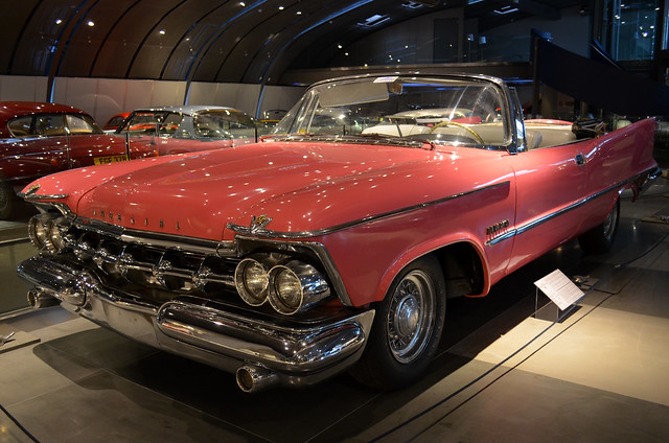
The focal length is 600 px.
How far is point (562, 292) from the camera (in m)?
3.68
